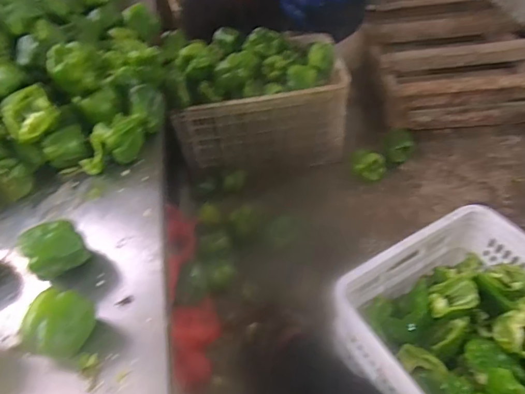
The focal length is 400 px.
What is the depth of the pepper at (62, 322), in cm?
52.2
